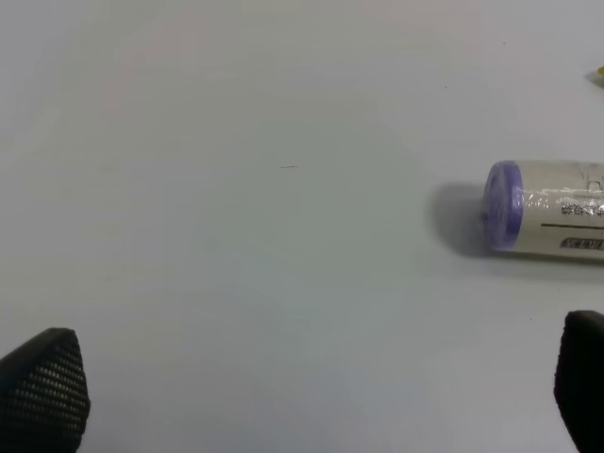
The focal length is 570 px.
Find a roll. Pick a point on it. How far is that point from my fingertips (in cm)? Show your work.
Where the fingertips would meet: pixel (322, 361), depth ≈ 12.0 cm
Roll: pixel (548, 207), depth ≈ 36.0 cm
Ahead = object depth − fingertip depth = 36.0 − 12.0 = 24.0 cm
Right of the fingertips ≈ 14.7 cm
Down from the fingertips ≈ -4.1 cm
Distance = √(ahead² + right² + down²) = √(24.0² + 14.7² + (-4.1)²) = 28.4 cm
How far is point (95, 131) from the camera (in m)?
0.463
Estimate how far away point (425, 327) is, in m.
0.379
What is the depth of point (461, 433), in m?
0.343
